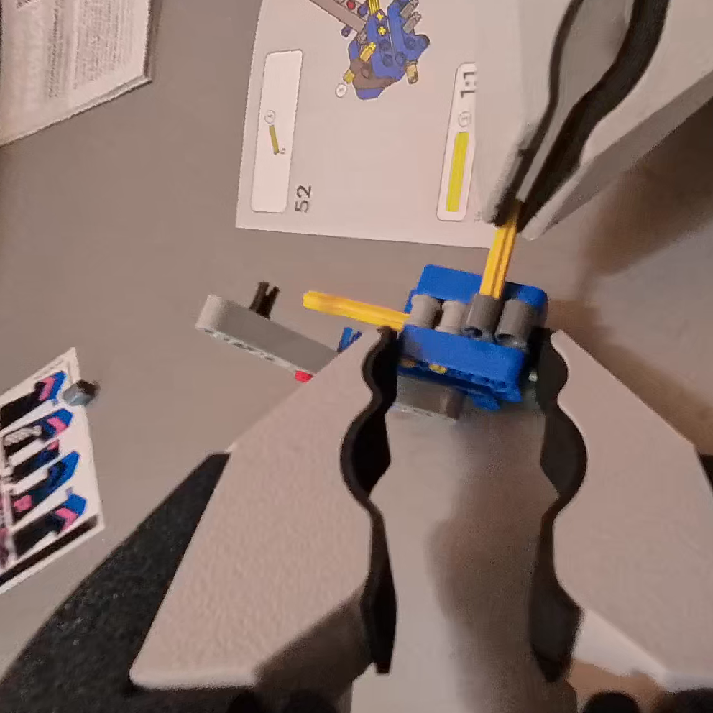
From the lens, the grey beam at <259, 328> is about 0.140 m away.
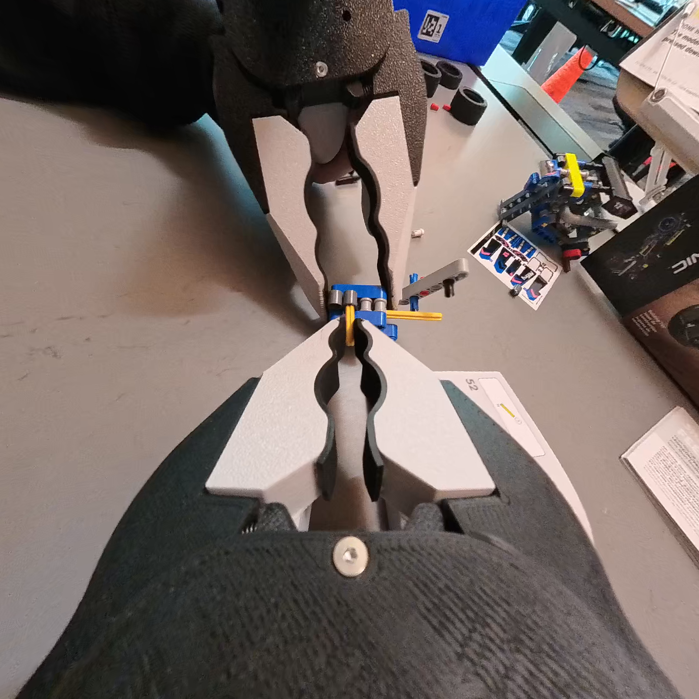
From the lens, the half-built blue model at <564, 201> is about 0.277 m away.
